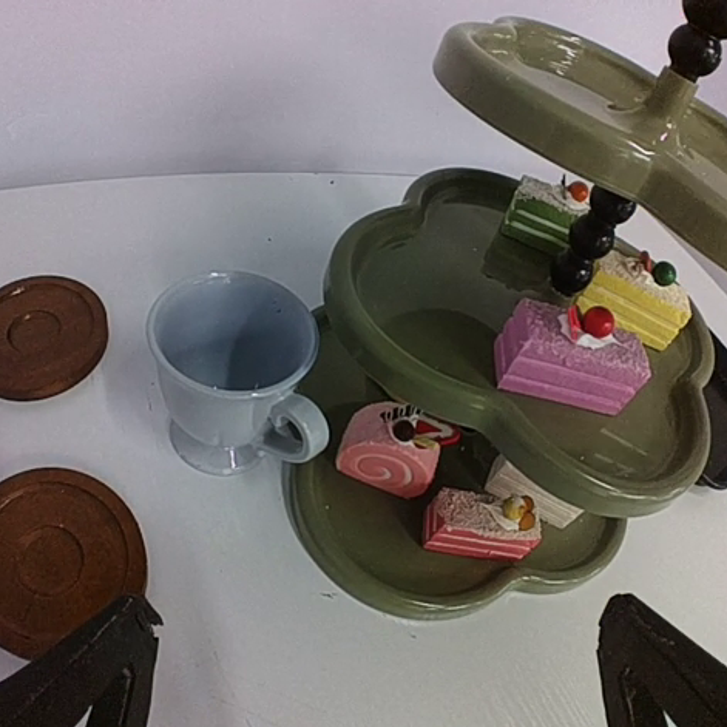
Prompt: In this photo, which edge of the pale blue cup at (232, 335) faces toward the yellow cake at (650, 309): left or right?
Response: right

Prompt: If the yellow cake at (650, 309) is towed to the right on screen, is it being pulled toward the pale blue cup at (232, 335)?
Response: no

